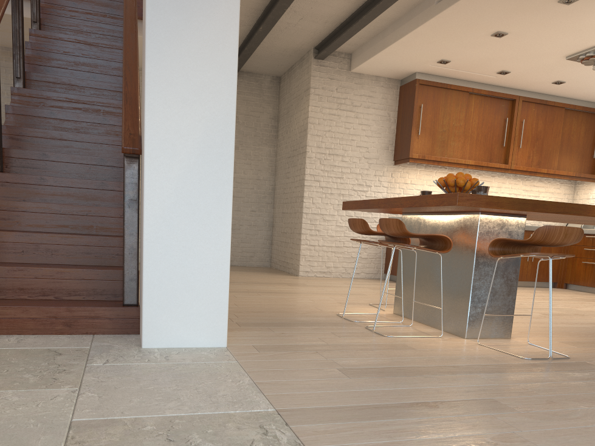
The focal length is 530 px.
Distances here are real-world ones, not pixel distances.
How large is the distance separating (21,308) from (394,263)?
220 inches

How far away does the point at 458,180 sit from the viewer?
388 centimetres

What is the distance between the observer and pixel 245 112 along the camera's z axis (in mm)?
8816

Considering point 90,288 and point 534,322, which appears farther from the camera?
point 534,322

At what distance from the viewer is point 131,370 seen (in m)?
2.26

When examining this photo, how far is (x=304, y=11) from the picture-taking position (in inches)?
251

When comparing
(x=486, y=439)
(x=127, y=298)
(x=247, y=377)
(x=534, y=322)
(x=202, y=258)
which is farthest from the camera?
(x=534, y=322)

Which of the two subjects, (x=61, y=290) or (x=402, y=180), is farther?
(x=402, y=180)

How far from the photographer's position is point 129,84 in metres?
3.56

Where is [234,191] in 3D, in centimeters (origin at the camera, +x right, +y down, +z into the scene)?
(-102, -49, 876)

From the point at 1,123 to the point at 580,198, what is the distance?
8.26 meters

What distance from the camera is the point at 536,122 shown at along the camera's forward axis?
8131 mm

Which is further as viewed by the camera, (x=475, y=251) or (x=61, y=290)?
(x=475, y=251)

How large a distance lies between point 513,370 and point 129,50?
327cm

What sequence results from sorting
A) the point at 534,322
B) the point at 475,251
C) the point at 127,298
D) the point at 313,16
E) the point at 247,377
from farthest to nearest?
the point at 313,16 → the point at 534,322 → the point at 475,251 → the point at 127,298 → the point at 247,377

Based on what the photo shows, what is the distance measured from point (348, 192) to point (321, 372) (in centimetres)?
542

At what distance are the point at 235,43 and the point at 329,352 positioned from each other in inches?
65.3

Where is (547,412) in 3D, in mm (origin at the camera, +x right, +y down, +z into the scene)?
(1000, 747, 2016)

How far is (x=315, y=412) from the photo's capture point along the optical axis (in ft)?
6.08

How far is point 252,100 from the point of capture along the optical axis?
885 centimetres

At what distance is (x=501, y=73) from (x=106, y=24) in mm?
4844

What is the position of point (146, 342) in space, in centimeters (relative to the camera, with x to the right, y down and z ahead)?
(-79, 62, 270)

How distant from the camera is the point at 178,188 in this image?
2754 millimetres
